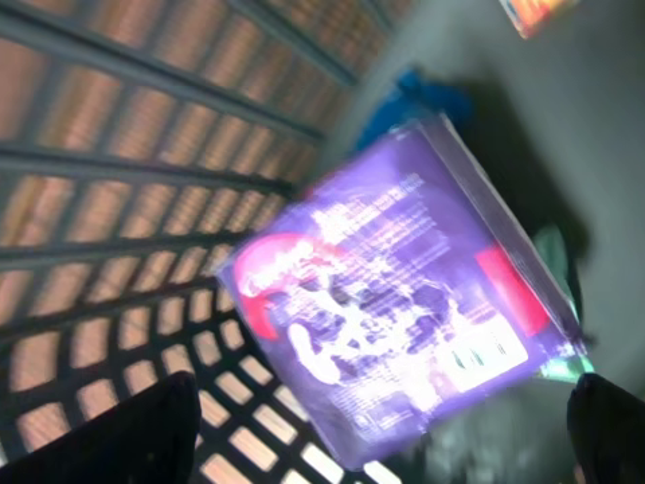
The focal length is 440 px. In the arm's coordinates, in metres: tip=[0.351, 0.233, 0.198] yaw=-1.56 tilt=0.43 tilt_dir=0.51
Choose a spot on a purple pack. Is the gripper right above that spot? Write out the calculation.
Purple pack: pixel (402, 304)
Going straight down, the gripper lands at: (425, 305)
Gap right in the image: about -0.010 m
Gap up in the image: about 0.000 m
Image right, in the arm's axes = (cos(yaw), sin(yaw)) = (cos(-1.56), sin(-1.56)) = (0.011, -1.000)
Image up, in the arm's axes = (-sin(yaw), cos(yaw)) = (1.000, 0.011)
Move = gap right * image right + gap up * image up = -0.010 * (0.011, -1.000) + 0.000 * (1.000, 0.011) = (0.000, 0.010) m
Goal = tip + move = (0.351, 0.233) + (0.000, 0.010) = (0.351, 0.243) m
Length of the move = sqrt(0.000^2 + 0.010^2) = 0.010 m
Lined up (within 0.02 m)? 0.010 < 0.02, so yes
